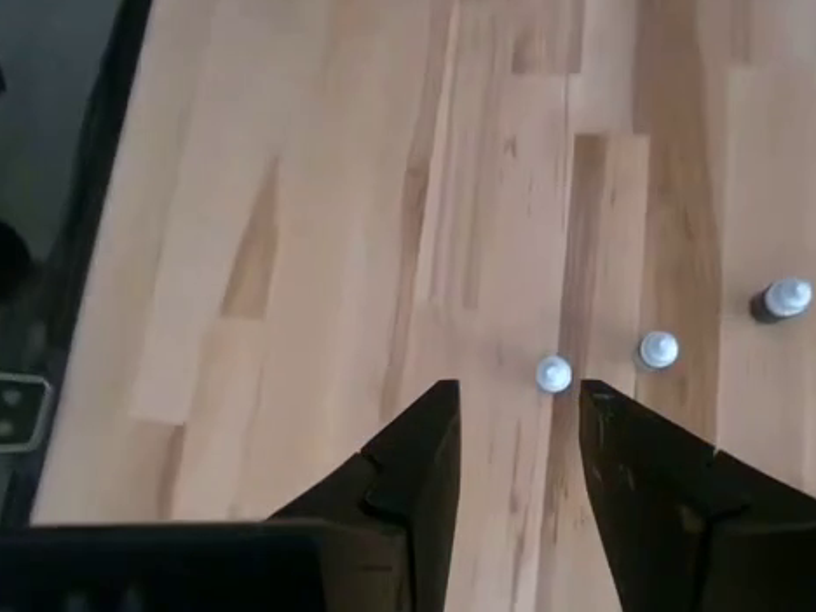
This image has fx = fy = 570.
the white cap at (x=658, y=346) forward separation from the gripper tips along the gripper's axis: 16 cm.
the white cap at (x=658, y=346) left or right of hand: Right.
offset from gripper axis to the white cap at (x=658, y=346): 8 cm right and 6 cm down.
